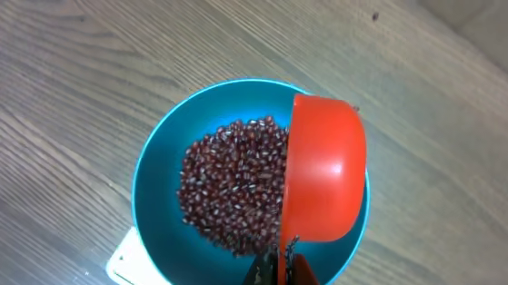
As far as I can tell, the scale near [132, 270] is 27.3 centimeters from the camera.
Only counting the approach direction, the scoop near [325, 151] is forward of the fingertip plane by 2.2 centimeters.
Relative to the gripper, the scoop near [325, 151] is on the right.
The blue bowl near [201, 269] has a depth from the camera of 23.2 centimeters.
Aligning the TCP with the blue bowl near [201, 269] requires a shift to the left.
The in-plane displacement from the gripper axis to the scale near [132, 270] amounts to 14.6 centimeters to the left and 13.6 centimeters down.
